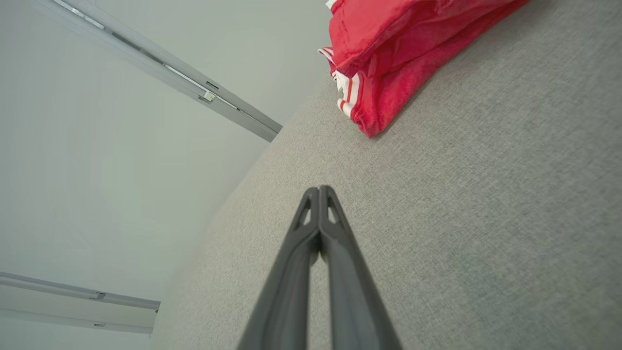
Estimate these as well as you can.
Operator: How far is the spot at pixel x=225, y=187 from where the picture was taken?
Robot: 82.5 cm
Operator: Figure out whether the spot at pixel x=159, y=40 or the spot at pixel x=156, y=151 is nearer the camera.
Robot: The spot at pixel x=159, y=40
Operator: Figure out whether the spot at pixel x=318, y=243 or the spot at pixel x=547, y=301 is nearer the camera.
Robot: The spot at pixel x=318, y=243
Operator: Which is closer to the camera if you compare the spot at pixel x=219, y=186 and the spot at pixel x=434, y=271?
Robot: The spot at pixel x=434, y=271
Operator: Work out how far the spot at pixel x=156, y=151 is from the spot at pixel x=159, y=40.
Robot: 30.3 cm
